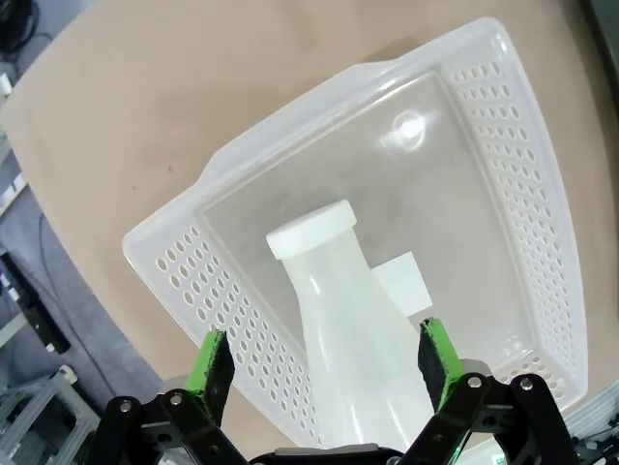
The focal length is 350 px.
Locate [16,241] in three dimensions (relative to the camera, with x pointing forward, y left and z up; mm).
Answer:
(1198, 1329, -20)

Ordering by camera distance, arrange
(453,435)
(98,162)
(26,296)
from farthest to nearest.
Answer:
(26,296), (98,162), (453,435)

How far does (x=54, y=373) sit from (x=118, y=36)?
1962 millimetres

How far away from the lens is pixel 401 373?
0.623ft

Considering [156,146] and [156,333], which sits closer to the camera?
[156,146]

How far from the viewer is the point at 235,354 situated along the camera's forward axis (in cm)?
19.5

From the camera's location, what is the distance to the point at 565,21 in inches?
6.64

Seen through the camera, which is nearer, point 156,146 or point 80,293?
point 156,146

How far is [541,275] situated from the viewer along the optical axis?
0.21 metres

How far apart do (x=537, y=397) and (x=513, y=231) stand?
0.17 meters

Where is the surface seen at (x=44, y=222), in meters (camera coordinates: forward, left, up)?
(1.170, 1.102, 0.062)

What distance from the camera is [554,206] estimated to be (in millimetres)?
151

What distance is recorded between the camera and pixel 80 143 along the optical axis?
0.21 metres

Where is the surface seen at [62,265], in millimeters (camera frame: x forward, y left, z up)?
(1250, 1065, -123)

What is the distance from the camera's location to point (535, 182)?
159mm

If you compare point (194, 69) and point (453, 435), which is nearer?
point (453, 435)

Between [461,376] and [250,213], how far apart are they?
16.6 centimetres

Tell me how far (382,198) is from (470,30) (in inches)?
4.78

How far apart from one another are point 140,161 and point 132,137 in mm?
18

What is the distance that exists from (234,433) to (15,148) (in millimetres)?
333

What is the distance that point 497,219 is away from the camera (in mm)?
224

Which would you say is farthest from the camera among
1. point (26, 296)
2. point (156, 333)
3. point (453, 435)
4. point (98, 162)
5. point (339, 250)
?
point (26, 296)

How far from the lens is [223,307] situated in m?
0.21
